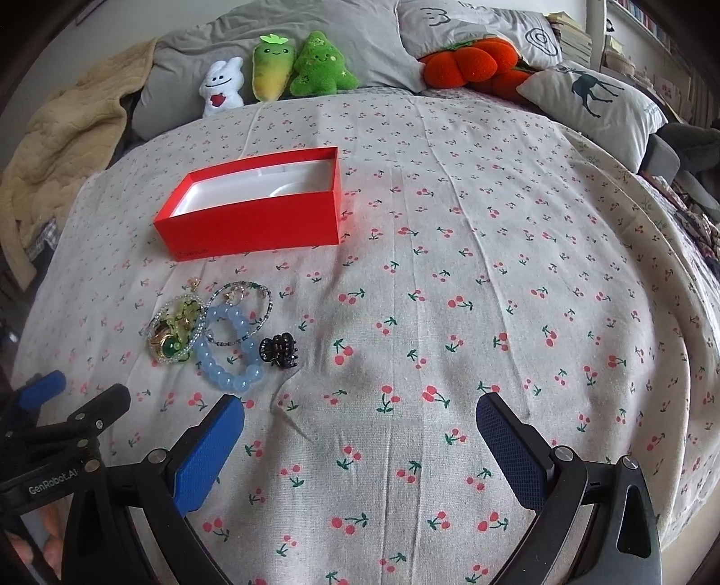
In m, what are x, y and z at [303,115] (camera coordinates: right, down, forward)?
(-0.099, -0.344, 0.376)

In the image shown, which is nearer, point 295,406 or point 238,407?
point 238,407

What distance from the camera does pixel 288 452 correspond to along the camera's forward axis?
0.13 metres

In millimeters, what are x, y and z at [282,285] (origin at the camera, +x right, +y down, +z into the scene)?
(-63, -25, 214)

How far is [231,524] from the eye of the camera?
0.11 m

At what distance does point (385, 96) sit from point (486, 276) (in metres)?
0.45

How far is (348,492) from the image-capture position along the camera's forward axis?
0.406ft

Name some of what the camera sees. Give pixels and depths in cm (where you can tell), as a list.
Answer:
- quilted beige blanket (59, 144)
- cream woven sheet (495, 270): 21.2 cm
- fuzzy orange cushion (468, 68)

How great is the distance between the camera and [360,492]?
4.85 inches

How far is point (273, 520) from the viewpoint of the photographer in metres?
0.11

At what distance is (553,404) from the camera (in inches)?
5.67

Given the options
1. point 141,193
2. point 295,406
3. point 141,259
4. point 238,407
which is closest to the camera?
point 238,407

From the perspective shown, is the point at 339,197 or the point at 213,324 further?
the point at 339,197

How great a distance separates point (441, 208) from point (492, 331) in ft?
0.49

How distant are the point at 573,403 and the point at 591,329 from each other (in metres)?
0.08

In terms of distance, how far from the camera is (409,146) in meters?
0.35

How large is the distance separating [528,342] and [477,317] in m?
0.04

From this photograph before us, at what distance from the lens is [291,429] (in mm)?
141
